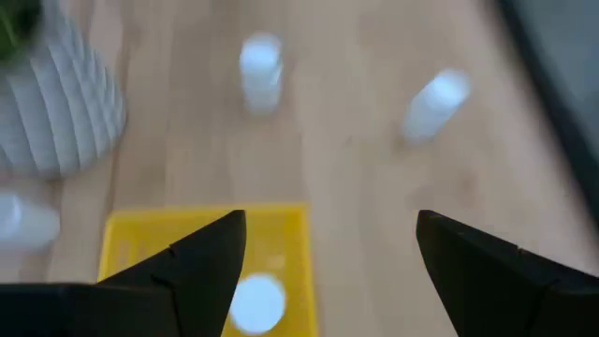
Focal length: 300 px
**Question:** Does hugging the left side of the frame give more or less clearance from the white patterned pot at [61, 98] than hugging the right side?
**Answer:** Less.

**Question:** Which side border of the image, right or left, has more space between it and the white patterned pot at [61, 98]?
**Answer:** Right.

